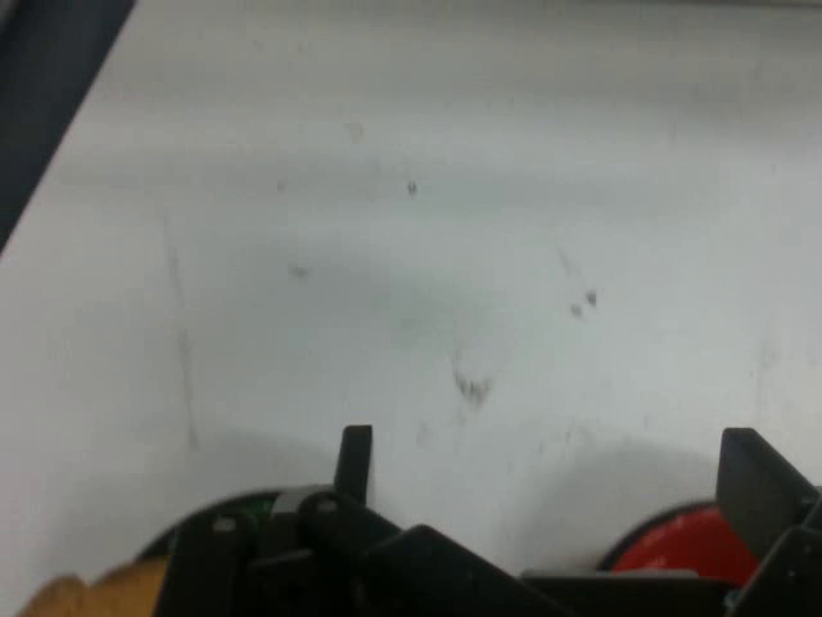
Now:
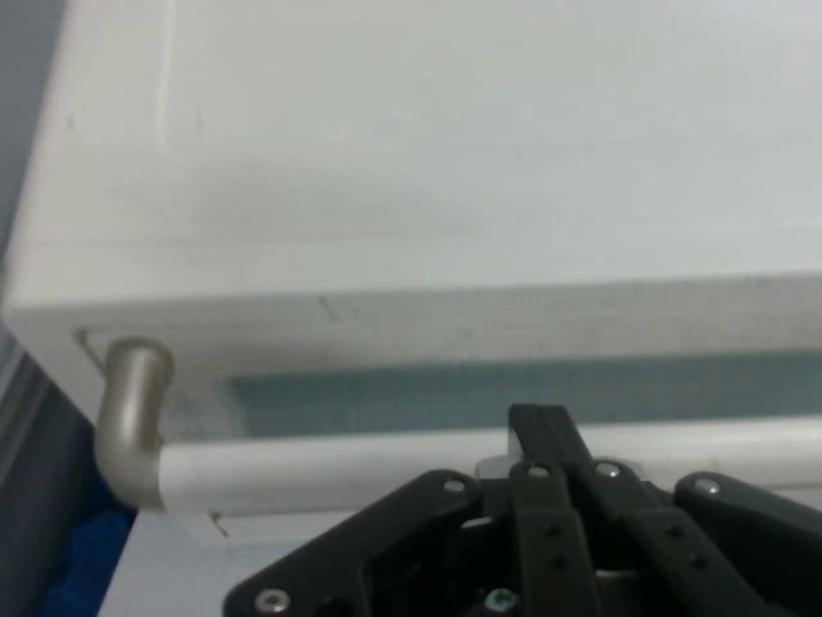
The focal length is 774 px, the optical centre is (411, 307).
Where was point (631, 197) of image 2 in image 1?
out of view
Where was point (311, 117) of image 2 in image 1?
out of view
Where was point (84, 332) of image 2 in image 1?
out of view
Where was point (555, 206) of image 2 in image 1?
out of view
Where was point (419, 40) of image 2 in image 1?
out of view
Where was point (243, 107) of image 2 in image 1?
out of view
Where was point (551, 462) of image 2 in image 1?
on the gripper
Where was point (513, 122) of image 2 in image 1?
out of view
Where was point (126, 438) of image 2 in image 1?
out of view
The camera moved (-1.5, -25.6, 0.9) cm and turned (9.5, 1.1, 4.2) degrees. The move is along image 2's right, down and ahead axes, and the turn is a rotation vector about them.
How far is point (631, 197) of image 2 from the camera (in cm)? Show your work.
Same point in image 1: out of view, so can't triangulate
Depth ≈ 25.2 cm
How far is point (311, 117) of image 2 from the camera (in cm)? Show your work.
Same point in image 1: out of view, so can't triangulate
Depth ≈ 26.9 cm
